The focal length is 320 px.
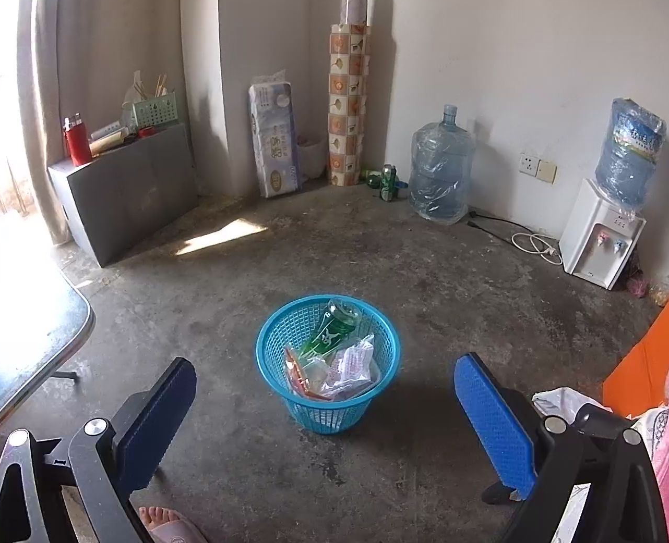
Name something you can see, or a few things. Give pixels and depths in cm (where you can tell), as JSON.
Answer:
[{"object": "patterned roll", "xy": [350, 103], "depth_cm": 131.3}, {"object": "water jug", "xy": [441, 171]}, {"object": "green bottle", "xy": [334, 331], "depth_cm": 58.8}, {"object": "grey cabinet", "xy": [128, 186], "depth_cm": 102.0}, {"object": "dispenser", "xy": [598, 233], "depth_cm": 93.0}, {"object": "tissue pack", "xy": [274, 134], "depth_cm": 130.0}]

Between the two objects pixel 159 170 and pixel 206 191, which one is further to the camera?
pixel 206 191

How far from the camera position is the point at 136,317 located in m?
0.852

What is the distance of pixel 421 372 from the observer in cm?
75.9

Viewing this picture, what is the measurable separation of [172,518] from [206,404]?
0.295 metres

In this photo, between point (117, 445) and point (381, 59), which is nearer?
point (117, 445)

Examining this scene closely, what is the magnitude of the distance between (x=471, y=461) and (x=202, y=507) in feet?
1.874

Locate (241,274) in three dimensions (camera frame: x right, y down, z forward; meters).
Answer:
(-0.306, 0.009, 1.028)

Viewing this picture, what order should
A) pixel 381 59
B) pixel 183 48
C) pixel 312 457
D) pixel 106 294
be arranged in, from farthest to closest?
1. pixel 381 59
2. pixel 183 48
3. pixel 106 294
4. pixel 312 457

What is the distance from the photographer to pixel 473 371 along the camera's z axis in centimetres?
10.1

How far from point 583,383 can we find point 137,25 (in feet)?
6.945

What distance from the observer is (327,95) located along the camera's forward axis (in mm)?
1522

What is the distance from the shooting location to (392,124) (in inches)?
57.22

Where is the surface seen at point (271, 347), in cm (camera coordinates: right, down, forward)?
(-11.7, 14.2, 57.8)

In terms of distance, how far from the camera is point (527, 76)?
38.81 inches

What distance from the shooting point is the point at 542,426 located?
2.67 inches

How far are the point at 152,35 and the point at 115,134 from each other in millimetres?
533

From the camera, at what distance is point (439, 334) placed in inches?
33.61
